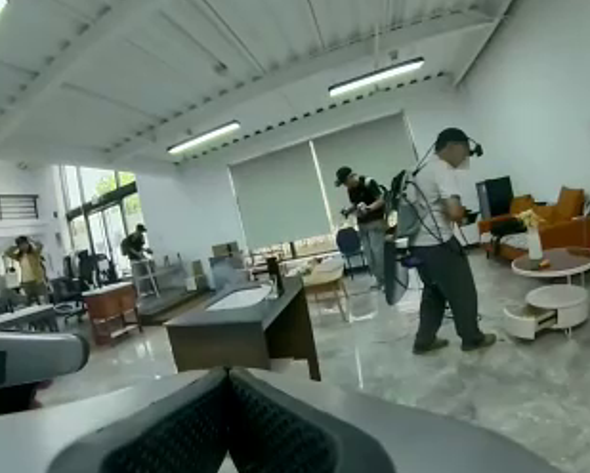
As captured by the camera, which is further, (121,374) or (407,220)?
(121,374)

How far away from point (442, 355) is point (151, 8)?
3020mm

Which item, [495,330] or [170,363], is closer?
[495,330]

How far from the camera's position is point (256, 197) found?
4663 mm

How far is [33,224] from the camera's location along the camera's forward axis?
3.573 metres

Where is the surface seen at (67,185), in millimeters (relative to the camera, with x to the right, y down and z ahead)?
(-3843, -880, 3942)

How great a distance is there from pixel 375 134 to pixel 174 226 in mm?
3681

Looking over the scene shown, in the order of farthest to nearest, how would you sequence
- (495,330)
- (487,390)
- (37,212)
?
1. (37,212)
2. (495,330)
3. (487,390)

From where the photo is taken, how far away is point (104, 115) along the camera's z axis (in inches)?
111.61

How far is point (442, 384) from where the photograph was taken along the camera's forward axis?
1.536m

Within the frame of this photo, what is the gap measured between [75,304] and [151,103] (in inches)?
136.50

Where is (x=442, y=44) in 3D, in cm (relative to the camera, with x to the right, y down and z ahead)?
(202.4, -246.4, 330.0)

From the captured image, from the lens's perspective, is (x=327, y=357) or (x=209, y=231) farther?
(x=209, y=231)

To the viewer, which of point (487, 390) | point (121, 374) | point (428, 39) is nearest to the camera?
point (487, 390)

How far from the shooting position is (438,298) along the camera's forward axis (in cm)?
190.7

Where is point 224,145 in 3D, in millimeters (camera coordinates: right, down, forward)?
(-1170, -1557, 4679)

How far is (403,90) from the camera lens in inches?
168.07

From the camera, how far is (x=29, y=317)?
2121 millimetres

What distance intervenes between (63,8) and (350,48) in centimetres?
282.7

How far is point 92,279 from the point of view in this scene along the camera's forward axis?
3920mm

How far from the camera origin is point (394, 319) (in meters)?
2.680

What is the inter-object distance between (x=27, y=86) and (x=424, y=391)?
3.864m

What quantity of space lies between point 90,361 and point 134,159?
3111 millimetres
